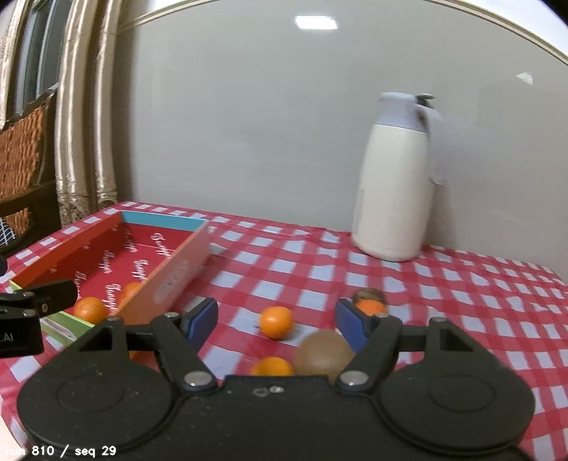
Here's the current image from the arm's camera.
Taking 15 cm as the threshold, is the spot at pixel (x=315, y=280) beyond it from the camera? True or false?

True

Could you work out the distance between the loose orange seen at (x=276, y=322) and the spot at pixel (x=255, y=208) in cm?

~38.6 cm

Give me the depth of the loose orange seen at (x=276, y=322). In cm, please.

~23.4 cm

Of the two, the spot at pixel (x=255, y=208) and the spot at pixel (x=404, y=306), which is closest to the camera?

The spot at pixel (x=404, y=306)

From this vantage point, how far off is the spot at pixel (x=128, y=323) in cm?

~19.0 cm

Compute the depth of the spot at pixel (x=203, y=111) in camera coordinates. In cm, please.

~53.8 cm

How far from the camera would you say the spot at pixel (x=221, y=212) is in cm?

~61.8 cm

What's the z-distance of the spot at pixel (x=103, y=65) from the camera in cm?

~46.8 cm

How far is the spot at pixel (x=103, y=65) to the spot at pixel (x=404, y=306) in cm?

~83.6 cm

